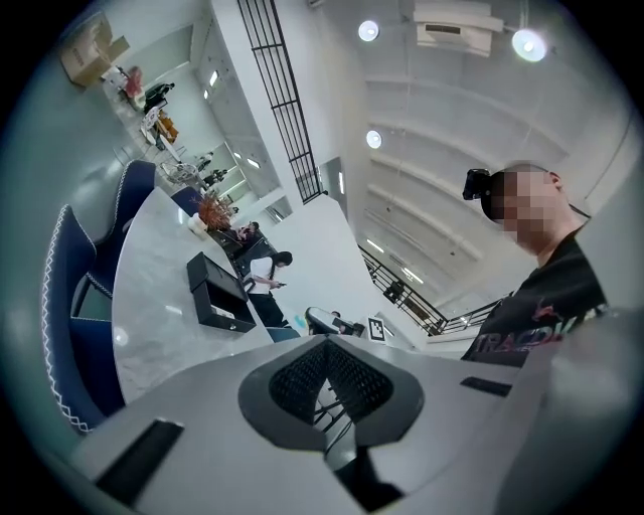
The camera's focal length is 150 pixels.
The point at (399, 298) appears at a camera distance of 4.86 m.
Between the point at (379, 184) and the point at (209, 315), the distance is 6.42 m.
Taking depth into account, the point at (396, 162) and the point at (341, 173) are 2.01 m apart.
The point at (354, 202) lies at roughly 6.33 m from the camera.
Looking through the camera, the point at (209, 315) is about 0.34 m away.
